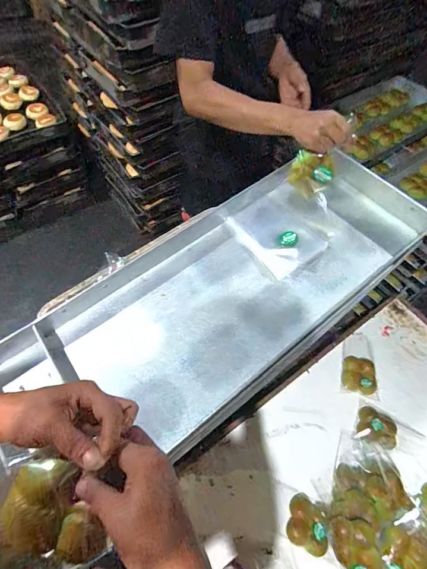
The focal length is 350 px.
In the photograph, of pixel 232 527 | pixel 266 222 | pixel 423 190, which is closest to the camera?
pixel 266 222

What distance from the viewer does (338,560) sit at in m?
0.929

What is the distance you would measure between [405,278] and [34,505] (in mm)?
1412

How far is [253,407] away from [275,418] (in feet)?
0.248

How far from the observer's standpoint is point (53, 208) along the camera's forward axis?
1896mm

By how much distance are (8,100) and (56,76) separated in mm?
336

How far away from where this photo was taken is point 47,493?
0.313m

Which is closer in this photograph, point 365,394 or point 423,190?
point 365,394

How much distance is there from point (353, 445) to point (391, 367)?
1.124ft

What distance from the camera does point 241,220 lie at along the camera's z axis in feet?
2.858

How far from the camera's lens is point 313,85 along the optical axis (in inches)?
61.08

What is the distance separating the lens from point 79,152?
69.05 inches

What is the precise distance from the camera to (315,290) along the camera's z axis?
0.775 m

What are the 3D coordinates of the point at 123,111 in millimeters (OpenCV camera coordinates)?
(-345, -669, 1276)

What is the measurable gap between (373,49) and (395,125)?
34.0cm

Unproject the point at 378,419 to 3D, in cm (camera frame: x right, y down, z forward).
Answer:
(50.3, 41.0, 112.2)

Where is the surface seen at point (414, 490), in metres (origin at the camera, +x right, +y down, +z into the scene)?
(0.546, 0.558, 1.019)

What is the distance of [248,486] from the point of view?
1018mm

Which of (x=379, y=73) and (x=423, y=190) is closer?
(x=423, y=190)

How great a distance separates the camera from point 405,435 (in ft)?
3.685

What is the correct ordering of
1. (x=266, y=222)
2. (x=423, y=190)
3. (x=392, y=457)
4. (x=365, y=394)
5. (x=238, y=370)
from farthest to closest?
1. (x=423, y=190)
2. (x=365, y=394)
3. (x=392, y=457)
4. (x=266, y=222)
5. (x=238, y=370)

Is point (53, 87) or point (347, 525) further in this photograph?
point (53, 87)

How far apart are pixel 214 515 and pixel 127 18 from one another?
1.441m
